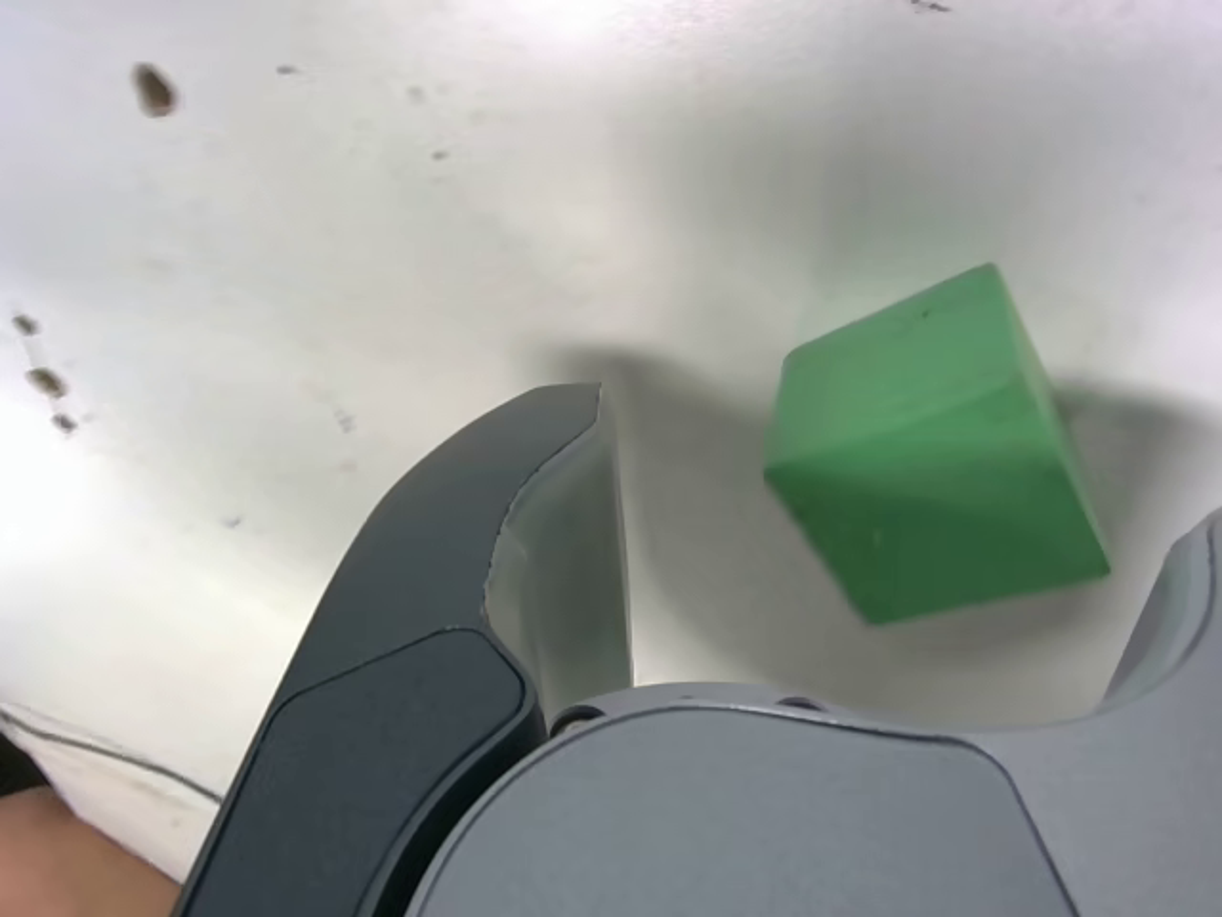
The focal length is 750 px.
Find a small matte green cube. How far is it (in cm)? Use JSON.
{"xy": [923, 463], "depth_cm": 10.7}
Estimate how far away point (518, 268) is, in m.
0.15
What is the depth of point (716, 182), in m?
0.13
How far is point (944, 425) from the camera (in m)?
0.10
